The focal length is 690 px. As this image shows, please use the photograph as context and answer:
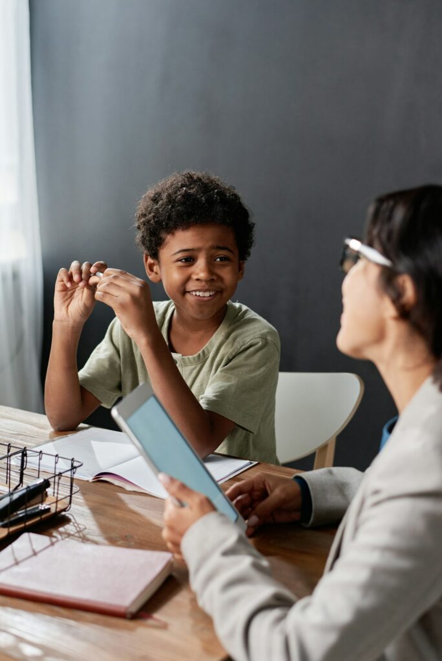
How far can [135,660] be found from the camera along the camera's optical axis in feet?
2.36

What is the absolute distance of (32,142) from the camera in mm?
2992

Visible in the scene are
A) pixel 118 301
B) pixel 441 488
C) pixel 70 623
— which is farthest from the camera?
pixel 118 301

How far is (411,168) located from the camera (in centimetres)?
241

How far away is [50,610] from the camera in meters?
0.81

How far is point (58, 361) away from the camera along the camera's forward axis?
5.28ft

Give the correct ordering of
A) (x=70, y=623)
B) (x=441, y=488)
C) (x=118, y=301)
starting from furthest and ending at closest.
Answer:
(x=118, y=301)
(x=70, y=623)
(x=441, y=488)

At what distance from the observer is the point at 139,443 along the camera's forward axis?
0.81 meters

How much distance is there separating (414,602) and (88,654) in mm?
343

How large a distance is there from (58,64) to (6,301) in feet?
3.39

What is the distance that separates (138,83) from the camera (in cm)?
283

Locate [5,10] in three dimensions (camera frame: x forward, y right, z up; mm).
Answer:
(2750, -854, 1269)

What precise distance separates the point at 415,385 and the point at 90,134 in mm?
2505

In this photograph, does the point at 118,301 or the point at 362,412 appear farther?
the point at 362,412

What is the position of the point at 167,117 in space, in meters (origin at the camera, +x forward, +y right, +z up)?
(2.79, -0.21, 0.86)

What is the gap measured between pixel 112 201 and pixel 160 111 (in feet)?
1.39

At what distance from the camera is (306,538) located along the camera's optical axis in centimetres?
102

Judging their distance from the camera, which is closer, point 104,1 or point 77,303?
point 77,303

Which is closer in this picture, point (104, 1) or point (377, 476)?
point (377, 476)

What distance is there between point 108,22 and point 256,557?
2644 mm

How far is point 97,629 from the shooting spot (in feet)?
2.53

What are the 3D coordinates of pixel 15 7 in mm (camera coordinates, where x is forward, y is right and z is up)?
(2814, -835, 1312)

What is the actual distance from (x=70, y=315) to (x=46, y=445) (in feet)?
1.15
